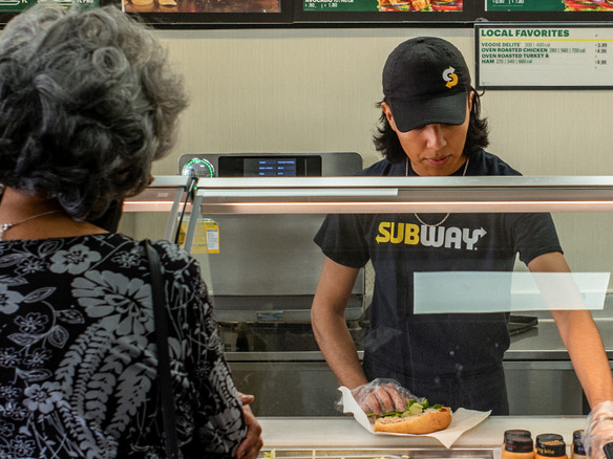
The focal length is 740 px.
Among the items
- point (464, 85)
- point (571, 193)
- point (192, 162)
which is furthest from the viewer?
point (192, 162)

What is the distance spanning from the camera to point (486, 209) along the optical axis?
1.55 meters

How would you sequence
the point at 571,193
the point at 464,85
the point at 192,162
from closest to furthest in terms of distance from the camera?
the point at 571,193 → the point at 464,85 → the point at 192,162

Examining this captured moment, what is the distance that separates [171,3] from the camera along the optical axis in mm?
3263

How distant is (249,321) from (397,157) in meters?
0.59

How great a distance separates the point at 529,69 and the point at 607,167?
56cm

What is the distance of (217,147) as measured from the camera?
3.36 m

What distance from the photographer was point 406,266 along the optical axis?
166 centimetres

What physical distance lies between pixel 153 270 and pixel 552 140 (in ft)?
9.10

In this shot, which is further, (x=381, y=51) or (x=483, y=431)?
(x=381, y=51)

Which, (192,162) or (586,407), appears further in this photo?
(192,162)

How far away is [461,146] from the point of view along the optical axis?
1820mm

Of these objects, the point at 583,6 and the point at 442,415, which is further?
the point at 583,6

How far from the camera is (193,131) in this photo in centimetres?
337

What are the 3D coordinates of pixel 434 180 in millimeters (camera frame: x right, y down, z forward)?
(255, -97, 1467)

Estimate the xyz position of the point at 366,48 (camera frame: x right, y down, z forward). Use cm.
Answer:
(27, -81, 329)

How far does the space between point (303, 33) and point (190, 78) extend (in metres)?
0.55

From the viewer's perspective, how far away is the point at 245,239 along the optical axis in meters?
1.75

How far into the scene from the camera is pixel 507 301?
64.4 inches

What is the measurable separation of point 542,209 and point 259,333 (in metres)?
0.73

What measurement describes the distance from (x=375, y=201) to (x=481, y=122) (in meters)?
0.54

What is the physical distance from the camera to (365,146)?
3.30m

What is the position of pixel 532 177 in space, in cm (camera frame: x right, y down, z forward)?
(46, -11, 148)
